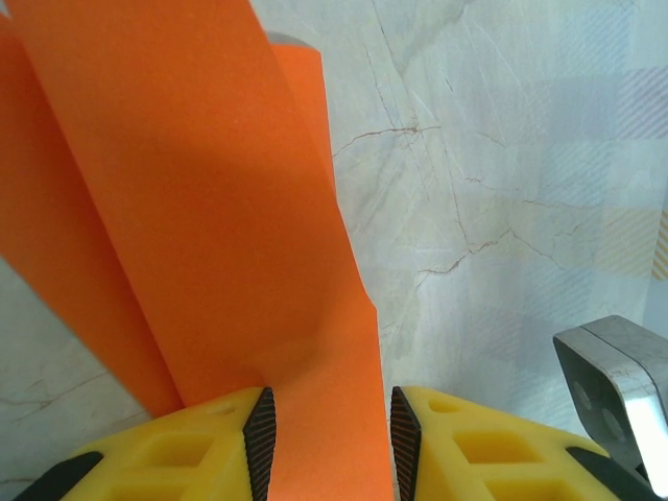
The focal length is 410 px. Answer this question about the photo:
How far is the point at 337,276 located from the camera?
0.333 feet

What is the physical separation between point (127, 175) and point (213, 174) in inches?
0.59

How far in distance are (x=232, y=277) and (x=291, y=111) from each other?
0.036 m

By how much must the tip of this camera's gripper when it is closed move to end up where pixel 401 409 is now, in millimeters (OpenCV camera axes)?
(14, -3, -11)

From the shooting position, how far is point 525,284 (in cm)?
20.0

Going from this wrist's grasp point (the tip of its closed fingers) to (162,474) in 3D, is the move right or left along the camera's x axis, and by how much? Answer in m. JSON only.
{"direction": "left", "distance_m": 0.024}

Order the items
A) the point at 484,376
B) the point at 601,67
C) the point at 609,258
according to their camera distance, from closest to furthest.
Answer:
the point at 484,376 < the point at 601,67 < the point at 609,258

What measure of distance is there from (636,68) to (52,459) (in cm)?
37.9

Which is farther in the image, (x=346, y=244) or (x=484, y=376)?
(x=484, y=376)

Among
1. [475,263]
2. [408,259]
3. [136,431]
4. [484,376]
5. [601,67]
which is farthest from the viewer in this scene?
[601,67]

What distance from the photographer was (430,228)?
5.28 inches

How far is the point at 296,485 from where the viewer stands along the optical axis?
104 millimetres

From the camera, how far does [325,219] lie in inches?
3.76

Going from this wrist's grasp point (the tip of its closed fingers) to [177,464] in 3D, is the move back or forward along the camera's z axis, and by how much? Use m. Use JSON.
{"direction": "back", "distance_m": 0.022}

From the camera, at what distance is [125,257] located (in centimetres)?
6.8

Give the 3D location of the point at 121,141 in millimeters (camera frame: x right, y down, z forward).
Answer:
(-33, -18, 65)

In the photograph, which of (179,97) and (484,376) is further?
(484,376)

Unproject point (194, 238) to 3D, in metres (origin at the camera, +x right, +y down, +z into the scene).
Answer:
(-0.025, -0.002, 0.075)

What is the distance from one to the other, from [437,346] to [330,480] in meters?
0.061

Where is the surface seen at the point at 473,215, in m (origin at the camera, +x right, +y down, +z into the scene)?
(0.054, -0.014, 0.153)

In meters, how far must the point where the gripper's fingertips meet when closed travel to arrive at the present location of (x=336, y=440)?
0.024

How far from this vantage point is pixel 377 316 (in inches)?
4.79

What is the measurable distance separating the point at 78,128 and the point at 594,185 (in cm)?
28.7

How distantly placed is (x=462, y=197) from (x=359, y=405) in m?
0.080

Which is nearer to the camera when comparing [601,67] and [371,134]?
[371,134]

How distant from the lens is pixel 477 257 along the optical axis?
0.161 meters

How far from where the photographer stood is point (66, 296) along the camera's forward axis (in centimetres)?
6.5
